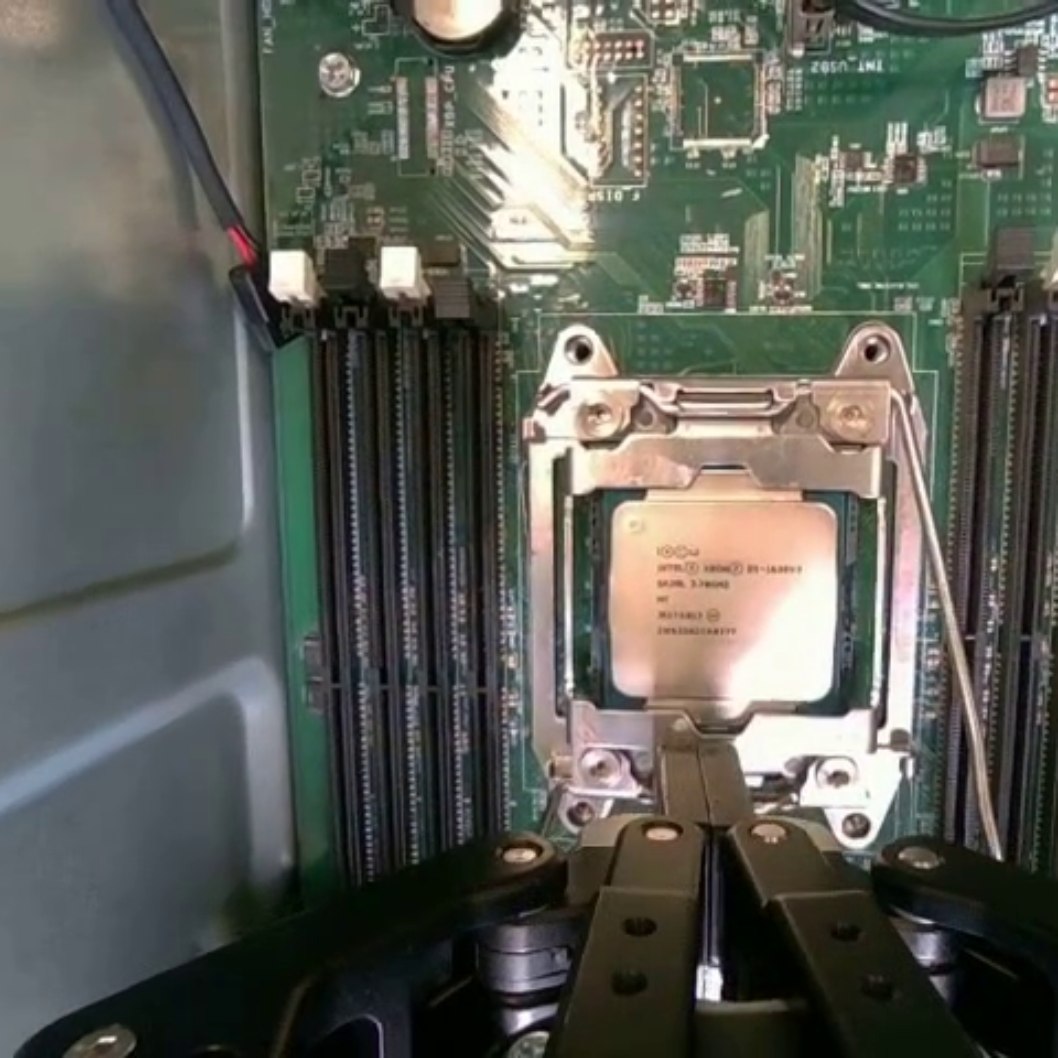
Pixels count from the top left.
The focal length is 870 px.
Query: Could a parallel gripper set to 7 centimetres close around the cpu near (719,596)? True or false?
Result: true
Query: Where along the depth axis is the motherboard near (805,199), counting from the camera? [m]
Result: about 0.161 metres
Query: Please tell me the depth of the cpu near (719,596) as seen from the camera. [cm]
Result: about 16.3 centimetres
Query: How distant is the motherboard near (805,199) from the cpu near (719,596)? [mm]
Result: about 76 millimetres
